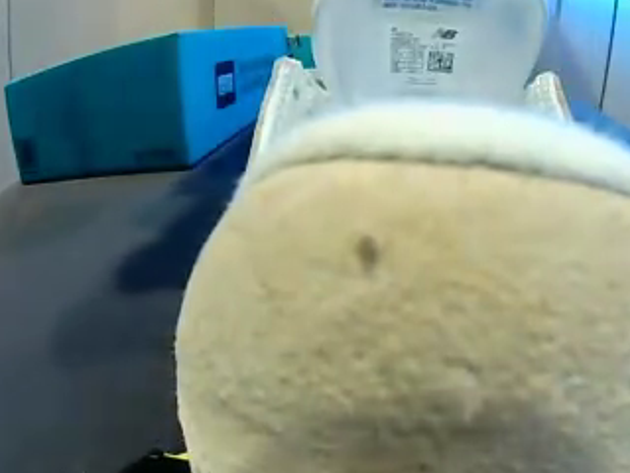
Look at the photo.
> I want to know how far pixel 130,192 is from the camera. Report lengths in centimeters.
Close to 38.4 cm.
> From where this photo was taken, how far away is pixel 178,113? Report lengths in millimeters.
Maybe 394 mm.
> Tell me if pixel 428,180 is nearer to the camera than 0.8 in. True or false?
false
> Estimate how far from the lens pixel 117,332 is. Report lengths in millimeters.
Roughly 200 mm.
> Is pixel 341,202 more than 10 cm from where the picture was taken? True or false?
false
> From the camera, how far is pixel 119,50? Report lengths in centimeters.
That's 36.6 cm.
